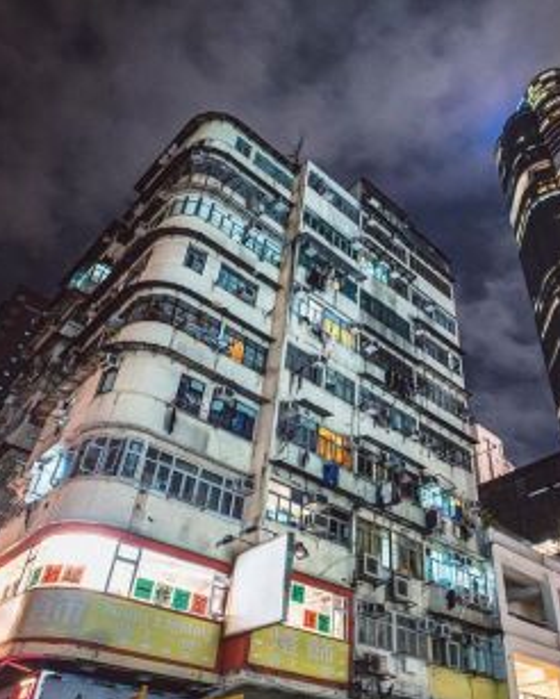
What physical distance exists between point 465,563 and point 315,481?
9558mm

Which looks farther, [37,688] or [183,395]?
[183,395]

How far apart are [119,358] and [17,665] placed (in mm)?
11023

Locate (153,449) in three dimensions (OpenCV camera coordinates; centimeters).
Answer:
(-428, 363, 2297)

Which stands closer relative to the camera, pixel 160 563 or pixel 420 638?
pixel 160 563

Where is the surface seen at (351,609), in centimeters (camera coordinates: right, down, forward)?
(284, 988, 2304)

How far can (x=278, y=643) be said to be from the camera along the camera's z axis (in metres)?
20.2

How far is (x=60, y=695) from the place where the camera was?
1771 centimetres

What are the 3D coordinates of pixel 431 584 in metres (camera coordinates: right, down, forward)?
(7.07, 10.83, 27.42)

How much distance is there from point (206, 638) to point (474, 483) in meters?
20.3

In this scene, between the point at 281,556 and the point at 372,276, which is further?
the point at 372,276

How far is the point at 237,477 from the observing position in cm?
2478

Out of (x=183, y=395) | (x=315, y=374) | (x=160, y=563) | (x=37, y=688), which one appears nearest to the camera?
(x=37, y=688)

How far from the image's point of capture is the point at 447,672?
82.5 feet

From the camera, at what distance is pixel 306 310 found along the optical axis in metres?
31.8

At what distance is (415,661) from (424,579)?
12.6 feet

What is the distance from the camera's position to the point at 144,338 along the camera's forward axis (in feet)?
83.5

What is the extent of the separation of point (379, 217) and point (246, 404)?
20999mm

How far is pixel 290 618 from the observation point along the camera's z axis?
2125cm

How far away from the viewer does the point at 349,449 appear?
2908 cm

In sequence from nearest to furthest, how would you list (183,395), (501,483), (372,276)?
1. (183,395)
2. (372,276)
3. (501,483)

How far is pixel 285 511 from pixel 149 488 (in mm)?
5655

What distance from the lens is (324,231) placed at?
36706 millimetres
